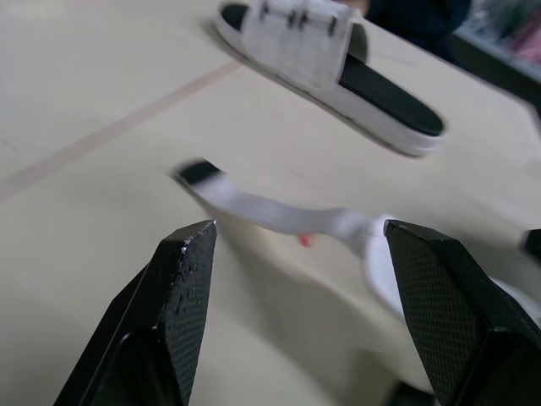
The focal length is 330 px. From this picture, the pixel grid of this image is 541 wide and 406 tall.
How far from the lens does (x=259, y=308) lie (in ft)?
0.487

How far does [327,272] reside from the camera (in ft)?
0.574

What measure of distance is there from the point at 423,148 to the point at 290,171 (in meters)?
0.145

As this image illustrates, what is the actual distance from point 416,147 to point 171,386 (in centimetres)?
28.3

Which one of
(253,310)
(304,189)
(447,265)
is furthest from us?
(304,189)

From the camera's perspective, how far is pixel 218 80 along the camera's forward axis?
0.877 ft

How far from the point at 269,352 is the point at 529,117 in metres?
0.627

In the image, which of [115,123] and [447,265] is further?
[115,123]

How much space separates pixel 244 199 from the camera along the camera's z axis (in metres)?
0.187

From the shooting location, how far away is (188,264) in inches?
2.94

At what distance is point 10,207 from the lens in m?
0.139

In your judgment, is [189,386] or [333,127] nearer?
[189,386]

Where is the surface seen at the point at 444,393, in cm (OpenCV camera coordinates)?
(3.6, 4.0, 6.9)

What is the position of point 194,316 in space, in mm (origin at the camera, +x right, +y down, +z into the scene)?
(-18, 26, 77)

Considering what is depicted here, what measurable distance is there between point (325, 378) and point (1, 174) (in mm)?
168

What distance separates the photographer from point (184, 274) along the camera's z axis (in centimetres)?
7.1

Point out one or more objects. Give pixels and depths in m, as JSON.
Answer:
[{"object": "strap", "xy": [279, 212], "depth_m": 0.174}]

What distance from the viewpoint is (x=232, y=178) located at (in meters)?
0.197
